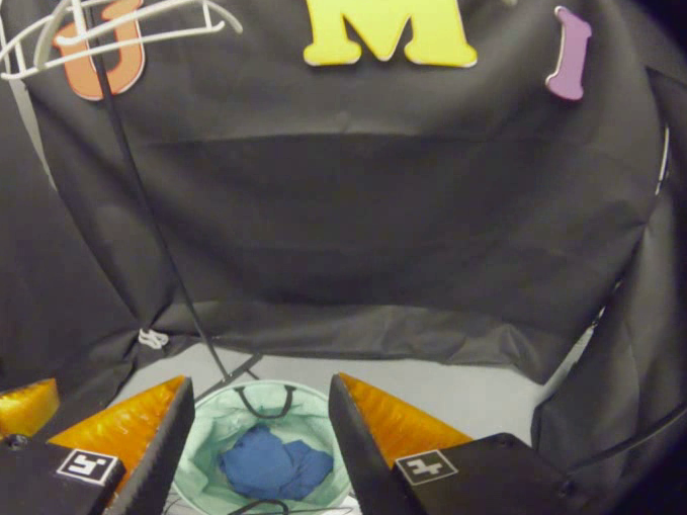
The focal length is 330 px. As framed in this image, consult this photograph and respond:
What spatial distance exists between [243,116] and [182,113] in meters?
0.121

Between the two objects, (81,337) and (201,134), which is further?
(81,337)

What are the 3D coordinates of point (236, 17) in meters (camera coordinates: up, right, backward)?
(0.477, -0.148, -0.397)

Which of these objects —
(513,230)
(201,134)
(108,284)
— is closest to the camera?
(201,134)

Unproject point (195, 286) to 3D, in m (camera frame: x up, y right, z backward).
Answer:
(-0.121, -0.518, -1.060)

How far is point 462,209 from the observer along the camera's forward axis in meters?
0.703

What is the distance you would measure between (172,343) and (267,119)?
1283 millimetres

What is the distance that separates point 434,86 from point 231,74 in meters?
0.370

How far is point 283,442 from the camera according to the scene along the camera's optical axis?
22.82 inches

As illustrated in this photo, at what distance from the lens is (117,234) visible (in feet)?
3.154

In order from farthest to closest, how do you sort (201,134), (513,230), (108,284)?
(108,284)
(513,230)
(201,134)

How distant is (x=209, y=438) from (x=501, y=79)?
96.6 cm

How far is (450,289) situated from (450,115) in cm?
54.2

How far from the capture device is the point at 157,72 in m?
0.438

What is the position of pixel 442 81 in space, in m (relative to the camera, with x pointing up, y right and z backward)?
(0.358, 0.207, -0.503)

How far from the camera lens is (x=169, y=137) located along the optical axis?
0.537 metres

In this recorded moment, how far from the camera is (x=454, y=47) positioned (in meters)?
0.456

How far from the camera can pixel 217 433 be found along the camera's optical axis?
513 mm

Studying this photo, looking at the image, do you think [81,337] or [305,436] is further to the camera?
[81,337]

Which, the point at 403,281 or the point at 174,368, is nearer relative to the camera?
the point at 403,281

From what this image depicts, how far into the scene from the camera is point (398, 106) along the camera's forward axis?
537 millimetres

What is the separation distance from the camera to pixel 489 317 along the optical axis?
951 mm

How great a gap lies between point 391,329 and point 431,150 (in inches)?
25.96
